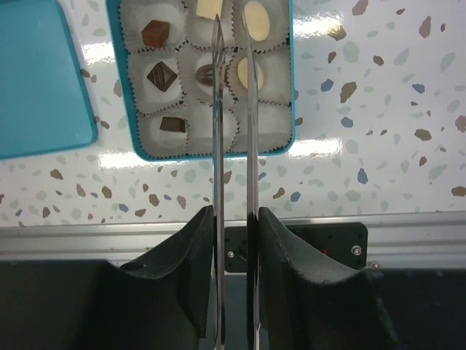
[INFO] 3D distance between the shallow teal rectangular box located at <121, 54> and the chocolate located at <162, 76>: 0.050 m
[INFO] the chocolate located at <162, 76> breadth: 0.027 m
[INFO] depth of the chocolate located at <162, 76>: 0.342 m
